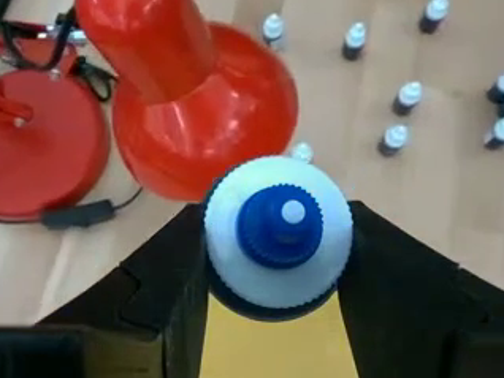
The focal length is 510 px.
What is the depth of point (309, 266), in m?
0.088
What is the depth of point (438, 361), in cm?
6.2
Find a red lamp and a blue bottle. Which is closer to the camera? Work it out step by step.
Red lamp: at (178, 86), depth ~ 26.9 cm
Blue bottle: at (276, 233), depth ~ 8.5 cm
Depths: 8.5 < 26.9
Closer: blue bottle
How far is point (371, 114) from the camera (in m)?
0.487
